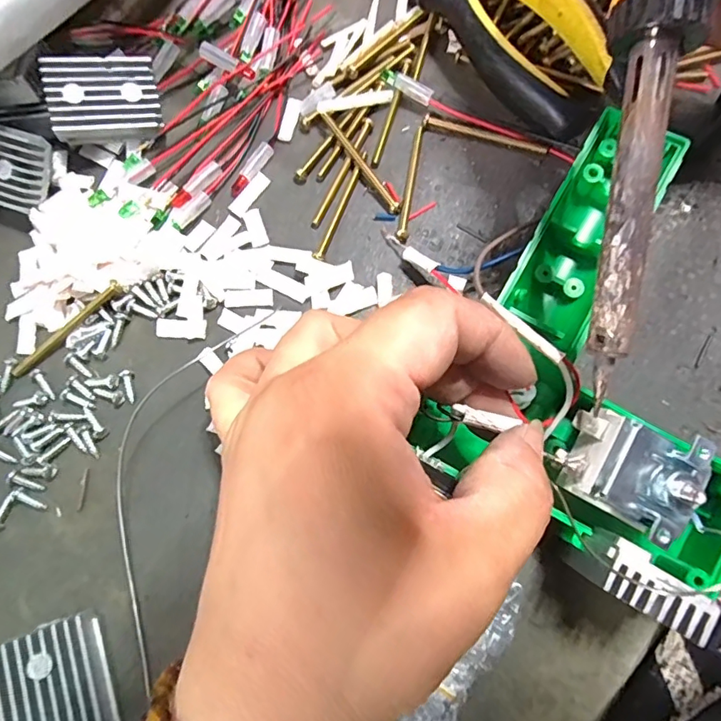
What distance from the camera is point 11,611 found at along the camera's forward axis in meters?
0.185

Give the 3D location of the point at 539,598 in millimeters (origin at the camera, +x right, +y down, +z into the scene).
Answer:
(66, 87, 179)

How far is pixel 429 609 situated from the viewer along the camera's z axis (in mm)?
99

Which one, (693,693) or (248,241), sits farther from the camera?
(248,241)

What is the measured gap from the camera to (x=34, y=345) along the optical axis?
20.6 centimetres

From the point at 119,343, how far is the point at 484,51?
20.2 cm

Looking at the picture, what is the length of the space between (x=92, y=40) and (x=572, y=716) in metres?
0.353

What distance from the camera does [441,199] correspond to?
0.714ft

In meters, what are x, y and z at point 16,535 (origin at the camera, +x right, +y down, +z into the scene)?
(-0.134, 0.068, 0.191)

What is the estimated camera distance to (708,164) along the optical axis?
20.7 centimetres

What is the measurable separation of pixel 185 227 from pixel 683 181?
0.695 ft

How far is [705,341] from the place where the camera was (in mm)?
197

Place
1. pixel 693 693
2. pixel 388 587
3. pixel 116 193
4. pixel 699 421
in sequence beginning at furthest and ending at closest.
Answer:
pixel 116 193 → pixel 699 421 → pixel 693 693 → pixel 388 587

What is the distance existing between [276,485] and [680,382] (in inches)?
6.76

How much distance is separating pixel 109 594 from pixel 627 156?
0.745ft

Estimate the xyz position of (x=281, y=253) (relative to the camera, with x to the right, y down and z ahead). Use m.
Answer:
(-0.034, -0.046, 0.212)

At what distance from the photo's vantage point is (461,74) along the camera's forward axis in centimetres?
23.5

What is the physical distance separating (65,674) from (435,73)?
0.952ft

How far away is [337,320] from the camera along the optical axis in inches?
6.40

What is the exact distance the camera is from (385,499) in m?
0.104

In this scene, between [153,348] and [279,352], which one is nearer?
[279,352]

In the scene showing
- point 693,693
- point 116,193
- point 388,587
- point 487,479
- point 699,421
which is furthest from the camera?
point 116,193

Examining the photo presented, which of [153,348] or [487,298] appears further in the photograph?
[153,348]
